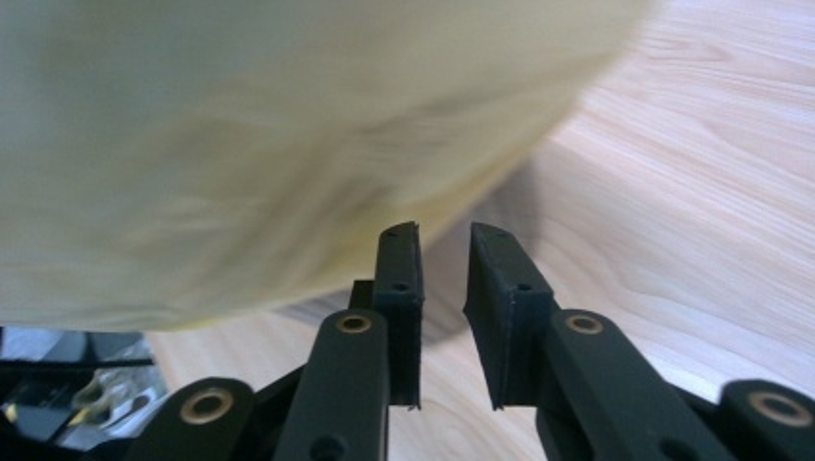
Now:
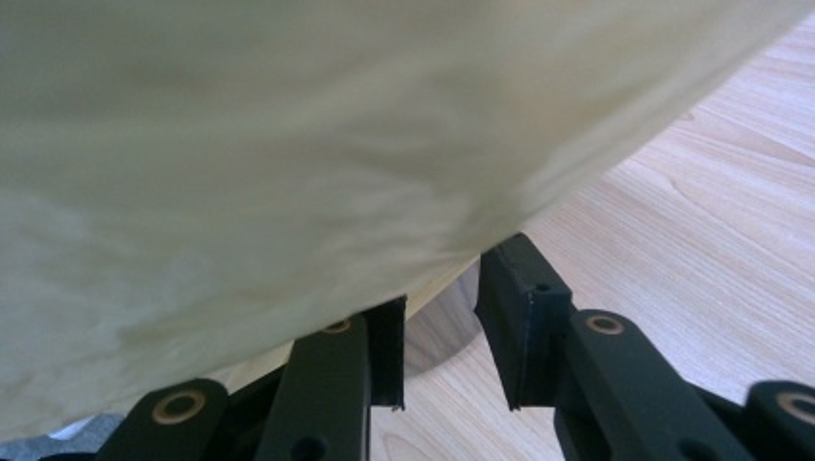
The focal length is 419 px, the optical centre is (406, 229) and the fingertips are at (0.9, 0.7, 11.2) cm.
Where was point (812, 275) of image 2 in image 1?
out of view
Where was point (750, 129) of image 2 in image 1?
[793, 62]
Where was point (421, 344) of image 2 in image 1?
[433, 317]
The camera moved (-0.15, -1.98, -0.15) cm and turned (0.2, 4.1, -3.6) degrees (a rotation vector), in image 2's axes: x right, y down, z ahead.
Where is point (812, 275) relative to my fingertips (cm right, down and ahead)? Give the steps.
In image 1: out of view, so can't triangulate
Depth ~ 21.2 cm
Right of the camera ~ 20.7 cm
Down from the camera ~ 2.3 cm
From the fingertips = (right, down, depth) - fingertips = (20.7, 2.3, 21.2) - (0.9, 0.7, 11.2) = (19.8, 1.6, 10.0) cm
If I closed now, would that point be between the fingertips? no
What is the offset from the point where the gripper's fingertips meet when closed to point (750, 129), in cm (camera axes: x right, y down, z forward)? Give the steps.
In image 1: (793, 62)
Lens distortion: small
With the camera's turn undone = (793, 62) rotated by (-0.2, -4.1, 3.6) degrees = (749, 96)
Disparity in y = 96 - 129 = -33 px
Pixels from centre = 96 - 229 = -133 px
Depth = (focal length * move down - pixels from centre * move ahead) / disparity = (419 * (-1.98) - (-133) * (-0.15)) / (-33) = (-829.62 - 19.95) / (-33) = -849.57 / (-33) = 25.7 cm
Right of the camera ~ 21.3 cm
Down from the camera ~ -6.3 cm
From the fingertips = (right, down, depth) - fingertips = (21.3, -6.3, 25.7) - (0.9, 0.7, 11.2) = (20.4, -7.0, 14.5) cm
If I closed now, would that point be between the fingertips? no
